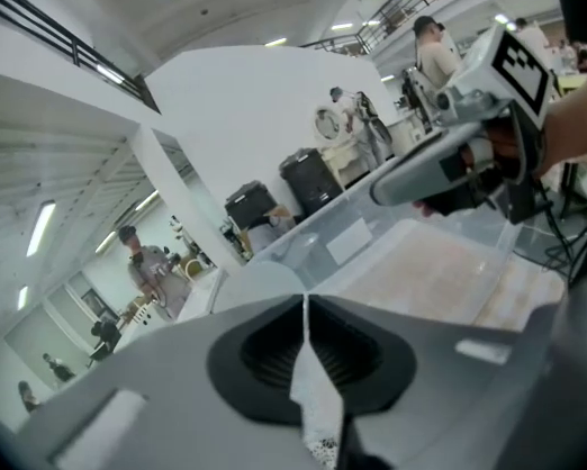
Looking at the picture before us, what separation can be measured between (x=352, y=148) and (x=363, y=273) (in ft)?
8.813

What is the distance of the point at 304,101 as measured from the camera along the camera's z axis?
2.350m

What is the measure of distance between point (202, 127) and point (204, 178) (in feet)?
2.630

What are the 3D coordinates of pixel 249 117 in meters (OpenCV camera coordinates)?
(-0.725, -1.828, 2.241)

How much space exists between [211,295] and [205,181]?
5.840 ft

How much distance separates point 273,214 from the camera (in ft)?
6.321

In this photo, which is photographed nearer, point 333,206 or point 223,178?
point 333,206

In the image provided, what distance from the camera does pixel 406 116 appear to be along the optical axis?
248.0 cm

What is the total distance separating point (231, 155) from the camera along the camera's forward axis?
2377 millimetres

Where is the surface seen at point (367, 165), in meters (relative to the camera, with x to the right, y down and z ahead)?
(1.383, -1.277, 2.822)

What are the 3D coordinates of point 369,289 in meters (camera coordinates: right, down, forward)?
(0.248, 0.185, 0.525)

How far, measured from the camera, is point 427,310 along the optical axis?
358 millimetres

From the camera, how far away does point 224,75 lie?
1.904 meters

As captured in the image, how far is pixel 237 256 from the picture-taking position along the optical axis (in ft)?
6.942

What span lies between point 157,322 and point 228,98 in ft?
14.342

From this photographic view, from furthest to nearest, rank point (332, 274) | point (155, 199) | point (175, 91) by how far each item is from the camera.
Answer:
1. point (155, 199)
2. point (175, 91)
3. point (332, 274)

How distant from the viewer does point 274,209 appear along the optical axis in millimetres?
1966

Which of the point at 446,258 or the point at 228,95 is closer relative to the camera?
the point at 446,258

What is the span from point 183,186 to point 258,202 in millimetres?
890

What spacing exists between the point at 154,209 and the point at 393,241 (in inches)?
239.41

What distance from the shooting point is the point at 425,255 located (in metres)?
0.474

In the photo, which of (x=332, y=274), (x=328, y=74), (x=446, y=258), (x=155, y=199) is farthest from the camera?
(x=155, y=199)

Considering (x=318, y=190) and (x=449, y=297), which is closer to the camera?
(x=449, y=297)
